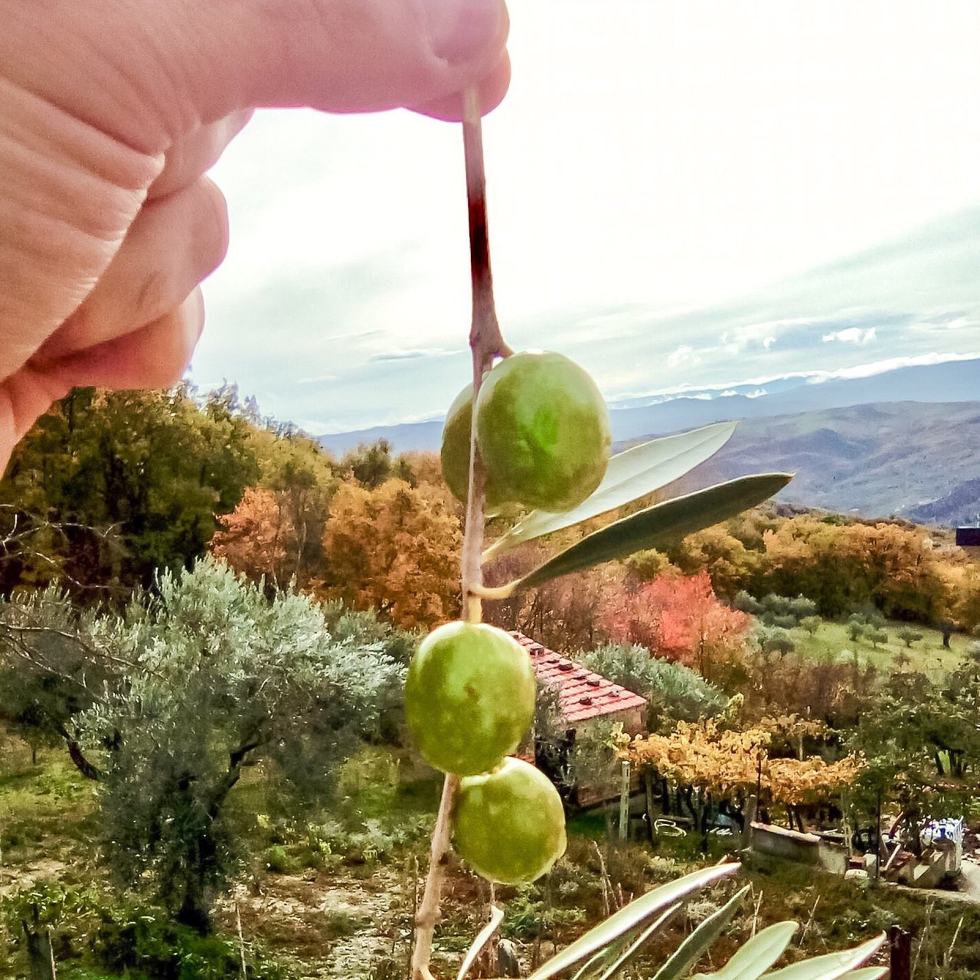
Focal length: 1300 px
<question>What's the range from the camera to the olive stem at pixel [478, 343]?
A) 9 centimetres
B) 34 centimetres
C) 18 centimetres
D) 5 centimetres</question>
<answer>C</answer>
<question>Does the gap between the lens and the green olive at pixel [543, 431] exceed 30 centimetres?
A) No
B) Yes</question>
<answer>A</answer>
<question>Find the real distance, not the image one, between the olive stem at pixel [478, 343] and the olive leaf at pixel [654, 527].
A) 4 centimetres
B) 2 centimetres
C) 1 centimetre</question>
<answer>A</answer>
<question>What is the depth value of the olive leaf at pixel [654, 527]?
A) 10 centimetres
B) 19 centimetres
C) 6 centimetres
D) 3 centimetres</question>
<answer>B</answer>
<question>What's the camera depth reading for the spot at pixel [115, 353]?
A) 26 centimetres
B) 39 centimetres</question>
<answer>A</answer>
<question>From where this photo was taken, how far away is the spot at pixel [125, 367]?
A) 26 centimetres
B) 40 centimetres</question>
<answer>A</answer>
